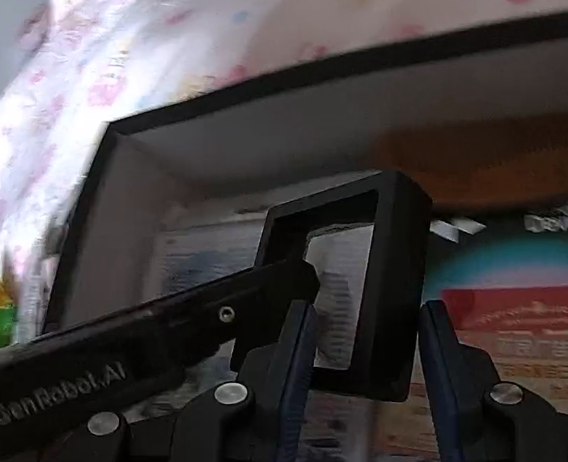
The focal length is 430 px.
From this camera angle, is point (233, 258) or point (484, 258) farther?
point (233, 258)

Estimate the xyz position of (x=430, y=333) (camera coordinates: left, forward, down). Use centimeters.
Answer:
(-3.4, 9.7, 2.5)

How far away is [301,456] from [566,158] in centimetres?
18.2

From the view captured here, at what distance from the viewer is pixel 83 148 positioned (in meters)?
0.475

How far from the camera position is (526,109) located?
0.166 meters

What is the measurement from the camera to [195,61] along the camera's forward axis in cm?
39.2

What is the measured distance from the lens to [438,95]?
0.174 m

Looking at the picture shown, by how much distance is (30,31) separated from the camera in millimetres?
1744

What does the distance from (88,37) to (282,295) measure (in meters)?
0.719

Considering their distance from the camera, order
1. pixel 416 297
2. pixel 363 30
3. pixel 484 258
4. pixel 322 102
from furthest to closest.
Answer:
pixel 363 30
pixel 322 102
pixel 484 258
pixel 416 297

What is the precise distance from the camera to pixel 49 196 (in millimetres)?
482

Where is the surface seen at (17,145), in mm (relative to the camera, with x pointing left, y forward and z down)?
(473, 637, -133)

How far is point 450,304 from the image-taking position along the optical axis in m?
0.168

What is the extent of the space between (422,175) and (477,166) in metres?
0.027

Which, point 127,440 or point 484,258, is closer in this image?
point 127,440

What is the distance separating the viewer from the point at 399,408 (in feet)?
0.533

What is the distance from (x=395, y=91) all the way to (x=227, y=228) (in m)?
0.131

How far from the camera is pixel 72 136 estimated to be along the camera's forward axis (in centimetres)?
49.5

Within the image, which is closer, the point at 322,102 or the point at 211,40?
the point at 322,102

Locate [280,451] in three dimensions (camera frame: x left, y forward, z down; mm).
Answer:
(2, 71, 40)

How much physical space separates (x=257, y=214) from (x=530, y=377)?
17.0 cm

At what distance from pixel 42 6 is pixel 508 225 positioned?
2513 millimetres

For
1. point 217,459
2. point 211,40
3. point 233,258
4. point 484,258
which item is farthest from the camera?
point 211,40
